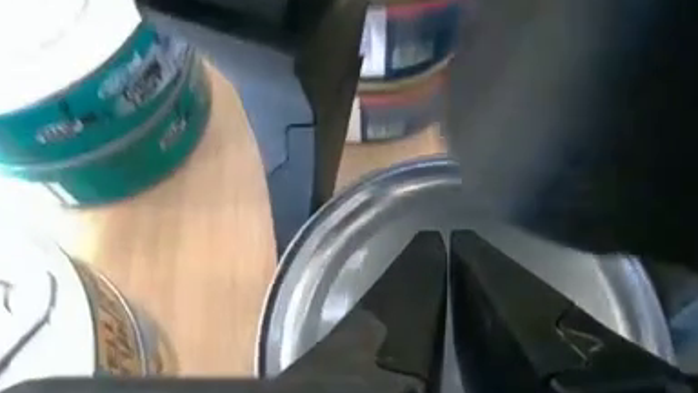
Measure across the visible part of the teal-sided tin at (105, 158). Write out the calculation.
True size ≈ 6.0 cm
Edge pixels: (48, 190), (209, 102)
Apparent size = √((209 − 48)² + (190 − 102)²) = 183 px
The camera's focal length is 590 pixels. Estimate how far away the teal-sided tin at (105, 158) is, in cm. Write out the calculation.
Distance from the camera = focal length × true size ÷ apparent size = 590 × 6.0 ÷ 183 = 19.3 cm
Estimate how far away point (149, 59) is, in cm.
17.6
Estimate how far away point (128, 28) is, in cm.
16.7
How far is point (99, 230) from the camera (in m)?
0.199
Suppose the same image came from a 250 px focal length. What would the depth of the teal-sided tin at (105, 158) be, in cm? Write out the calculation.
Distance from the camera = focal length × true size ÷ apparent size = 250 × 6.0 ÷ 183 = 8.2 cm
